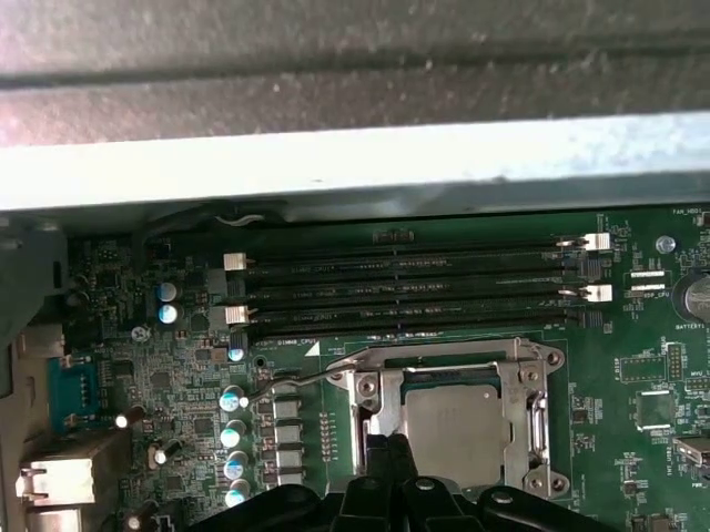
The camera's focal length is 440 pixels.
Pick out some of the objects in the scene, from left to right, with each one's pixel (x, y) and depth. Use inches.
silver capacitor: [135, 413]; 7.2 in
silver capacitor: [162, 456]; 6.9 in
silver capacitor: [166, 292]; 7.0 in
silver capacitor: [168, 314]; 7.0 in
silver capacitor: [231, 436]; 7.1 in
silver capacitor: [232, 398]; 7.1 in
silver capacitor: [235, 464]; 7.1 in
silver capacitor: [240, 490]; 7.3 in
metal CPU socket bracket: [473, 413]; 7.1 in
black memory slot: [516, 294]; 7.3 in
black memory slot: [558, 316]; 7.3 in
green motherboard: [624, 295]; 7.5 in

